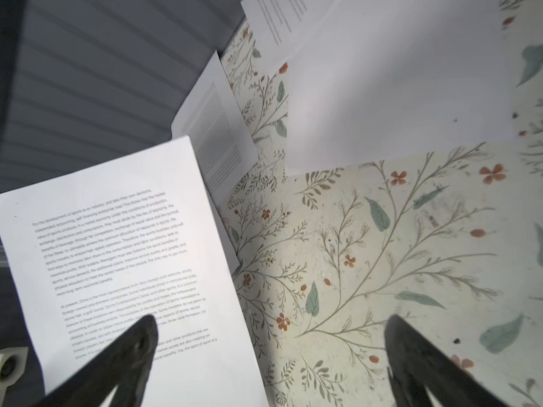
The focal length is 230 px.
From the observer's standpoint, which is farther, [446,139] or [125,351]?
[446,139]

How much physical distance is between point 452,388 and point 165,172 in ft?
0.735

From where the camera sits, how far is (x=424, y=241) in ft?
0.620

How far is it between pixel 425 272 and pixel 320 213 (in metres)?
0.108

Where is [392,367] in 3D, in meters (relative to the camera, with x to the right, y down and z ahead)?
(0.049, 0.062, 0.093)

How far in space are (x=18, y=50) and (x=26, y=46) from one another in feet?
0.049

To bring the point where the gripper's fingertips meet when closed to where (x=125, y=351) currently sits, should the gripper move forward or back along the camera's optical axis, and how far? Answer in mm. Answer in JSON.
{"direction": "back", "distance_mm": 22}

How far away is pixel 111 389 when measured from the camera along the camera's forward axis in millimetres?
68

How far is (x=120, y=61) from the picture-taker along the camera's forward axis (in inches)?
17.28

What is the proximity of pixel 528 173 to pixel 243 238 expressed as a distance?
0.291 m

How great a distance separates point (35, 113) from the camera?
45.5 centimetres

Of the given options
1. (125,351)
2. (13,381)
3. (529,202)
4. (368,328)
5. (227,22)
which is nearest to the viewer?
(125,351)

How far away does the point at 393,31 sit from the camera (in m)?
0.229

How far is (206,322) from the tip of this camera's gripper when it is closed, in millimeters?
154

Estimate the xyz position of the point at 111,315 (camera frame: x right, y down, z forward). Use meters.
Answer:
(-0.153, 0.101, 0.221)

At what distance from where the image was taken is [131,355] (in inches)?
2.99

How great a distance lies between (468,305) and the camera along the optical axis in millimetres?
167

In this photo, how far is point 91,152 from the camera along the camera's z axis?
56.4cm

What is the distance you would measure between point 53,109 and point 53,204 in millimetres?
392

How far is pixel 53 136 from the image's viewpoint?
503 mm

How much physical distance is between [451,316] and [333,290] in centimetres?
9.6

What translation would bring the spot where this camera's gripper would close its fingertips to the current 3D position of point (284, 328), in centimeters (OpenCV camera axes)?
(1.6, 8.8, 17.4)

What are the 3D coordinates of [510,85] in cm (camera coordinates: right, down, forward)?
(17.6, -8.1, 16.5)

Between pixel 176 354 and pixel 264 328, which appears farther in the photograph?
pixel 264 328

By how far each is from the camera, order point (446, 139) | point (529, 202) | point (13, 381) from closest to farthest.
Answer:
point (529, 202), point (446, 139), point (13, 381)

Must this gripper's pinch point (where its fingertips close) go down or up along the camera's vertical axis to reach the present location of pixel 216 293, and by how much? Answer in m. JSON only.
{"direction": "down", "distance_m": 0.033}

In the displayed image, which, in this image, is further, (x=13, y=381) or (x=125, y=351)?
(x=13, y=381)
